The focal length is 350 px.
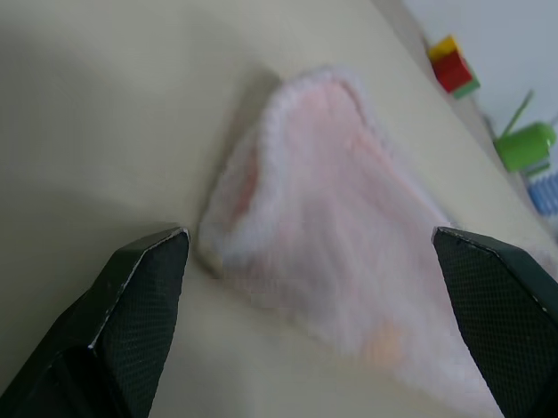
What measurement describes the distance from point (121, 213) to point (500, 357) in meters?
0.10

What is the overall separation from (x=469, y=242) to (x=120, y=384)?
0.266 ft

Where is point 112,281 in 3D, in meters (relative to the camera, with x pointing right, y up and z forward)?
(-0.031, -0.014, 0.065)

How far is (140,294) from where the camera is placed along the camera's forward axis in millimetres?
68

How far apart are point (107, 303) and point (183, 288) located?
39 mm

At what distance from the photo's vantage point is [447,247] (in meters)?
0.10

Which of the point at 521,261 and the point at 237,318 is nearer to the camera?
the point at 521,261

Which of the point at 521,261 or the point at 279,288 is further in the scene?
the point at 279,288

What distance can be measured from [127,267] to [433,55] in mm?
643

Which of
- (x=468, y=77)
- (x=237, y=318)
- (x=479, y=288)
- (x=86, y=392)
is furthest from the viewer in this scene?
(x=468, y=77)

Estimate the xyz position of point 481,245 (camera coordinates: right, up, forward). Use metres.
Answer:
(0.046, -0.008, 0.079)

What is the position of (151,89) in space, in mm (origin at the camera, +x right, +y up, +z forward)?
(-44, 42, 121)

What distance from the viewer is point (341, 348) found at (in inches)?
5.19

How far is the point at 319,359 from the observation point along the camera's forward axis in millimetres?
124

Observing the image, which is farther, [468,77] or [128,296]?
[468,77]

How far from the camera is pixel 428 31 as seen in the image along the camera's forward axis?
63.0cm

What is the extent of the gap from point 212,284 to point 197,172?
0.125ft

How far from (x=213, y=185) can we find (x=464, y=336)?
0.09 metres

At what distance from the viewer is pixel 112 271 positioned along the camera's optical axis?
6.7 centimetres

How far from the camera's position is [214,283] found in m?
0.11

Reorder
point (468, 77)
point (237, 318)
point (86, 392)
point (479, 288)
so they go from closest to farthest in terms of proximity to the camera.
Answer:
point (86, 392) < point (479, 288) < point (237, 318) < point (468, 77)

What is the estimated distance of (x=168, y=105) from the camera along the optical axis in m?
0.12

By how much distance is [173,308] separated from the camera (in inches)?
3.35
